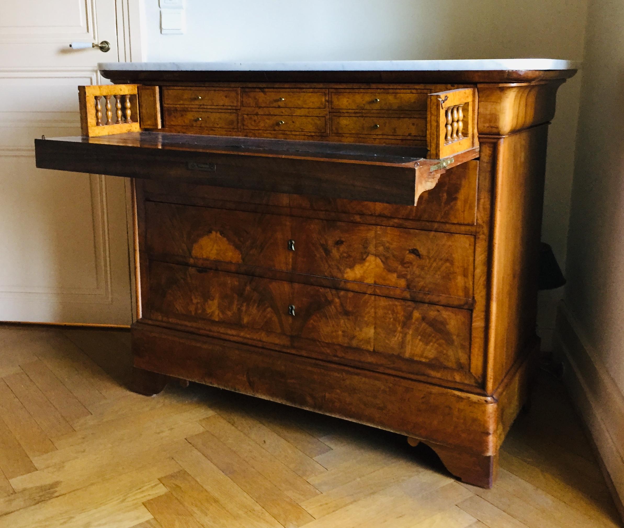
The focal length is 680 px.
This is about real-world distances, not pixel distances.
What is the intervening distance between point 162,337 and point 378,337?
79 centimetres

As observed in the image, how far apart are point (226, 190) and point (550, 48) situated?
1.21 meters

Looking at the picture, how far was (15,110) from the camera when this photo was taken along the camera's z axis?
277cm

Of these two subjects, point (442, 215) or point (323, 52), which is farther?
point (323, 52)

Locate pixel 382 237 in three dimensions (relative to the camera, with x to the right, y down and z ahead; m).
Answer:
(0.19, -0.07, 1.84)

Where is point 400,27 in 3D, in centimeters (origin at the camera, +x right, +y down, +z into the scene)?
(31, -84, 239)

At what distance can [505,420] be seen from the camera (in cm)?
192

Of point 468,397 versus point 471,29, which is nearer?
point 468,397

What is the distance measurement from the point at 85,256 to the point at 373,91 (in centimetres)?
168

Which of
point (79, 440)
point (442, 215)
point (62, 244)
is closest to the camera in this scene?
point (442, 215)

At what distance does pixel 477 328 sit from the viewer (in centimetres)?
178

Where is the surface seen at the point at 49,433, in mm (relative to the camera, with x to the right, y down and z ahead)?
(-819, 528, 2109)

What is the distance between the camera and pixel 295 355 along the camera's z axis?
2.05 metres

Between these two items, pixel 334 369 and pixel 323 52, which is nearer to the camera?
pixel 334 369

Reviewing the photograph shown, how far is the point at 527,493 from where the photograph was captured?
179 centimetres

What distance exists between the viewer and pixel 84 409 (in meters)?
2.26

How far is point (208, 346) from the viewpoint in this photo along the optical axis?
2197 mm

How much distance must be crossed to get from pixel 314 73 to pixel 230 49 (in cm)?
88

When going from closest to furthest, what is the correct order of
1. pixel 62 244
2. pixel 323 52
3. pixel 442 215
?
1. pixel 442 215
2. pixel 323 52
3. pixel 62 244

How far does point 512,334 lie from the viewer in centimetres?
197

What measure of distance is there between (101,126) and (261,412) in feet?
3.40

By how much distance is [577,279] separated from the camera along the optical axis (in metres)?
2.37

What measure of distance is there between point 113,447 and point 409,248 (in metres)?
1.06
